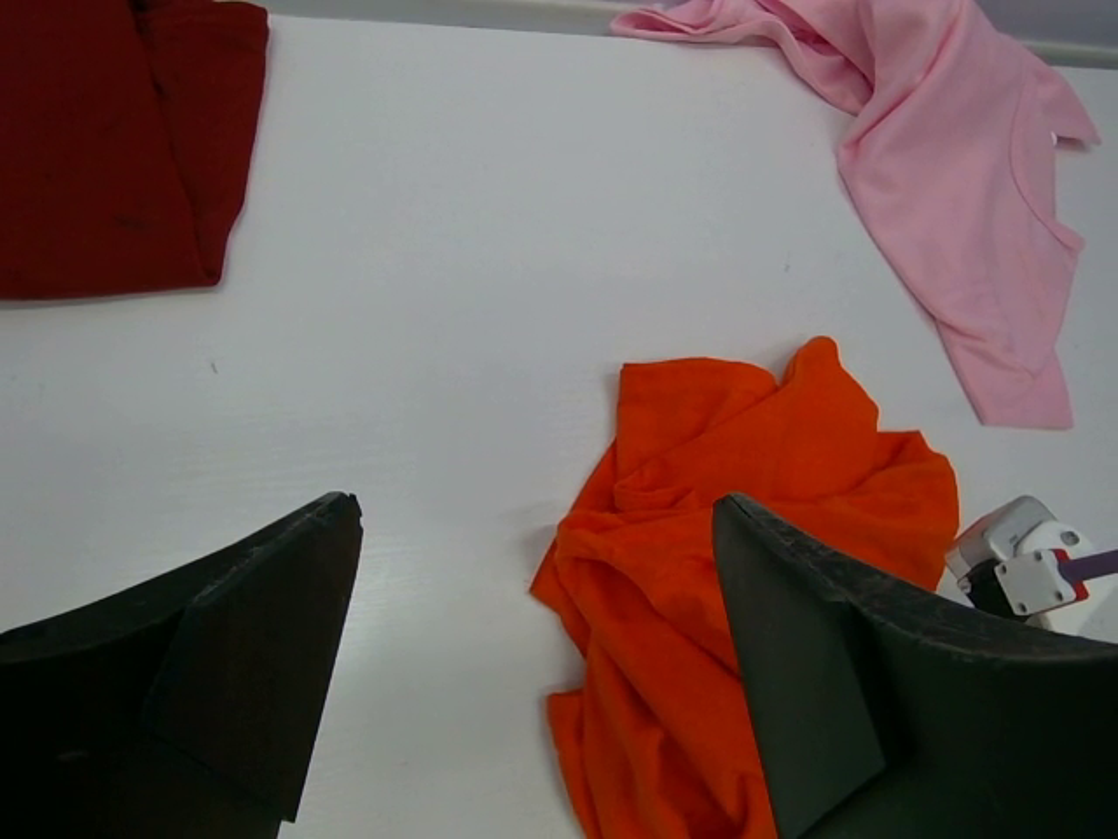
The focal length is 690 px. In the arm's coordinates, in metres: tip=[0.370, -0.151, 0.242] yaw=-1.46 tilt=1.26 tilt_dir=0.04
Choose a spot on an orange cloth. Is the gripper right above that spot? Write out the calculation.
Orange cloth: pixel (654, 738)
Going straight down, the gripper lands at: (459, 610)
Error right in the image ≈ 0.088 m
Error up in the image ≈ -0.061 m
Image right, in the arm's axes = (cos(yaw), sin(yaw)) = (cos(-1.46), sin(-1.46)) = (0.111, -0.994)
Image up, in the arm's axes = (-sin(yaw), cos(yaw)) = (0.994, 0.111)
Move = error right × image right + error up × image up = 0.088 × (0.111, -0.994) + (-0.061) × (0.994, 0.111) = (-0.051, -0.094) m
New position = tip + move = (0.370, -0.151) + (-0.051, -0.094) = (0.319, -0.245) m
Distance to move = √((-0.051)² + (-0.094)²) = 0.107 m
Lined up (within 0.02 m)? 0.107 ≥ 0.02, so no
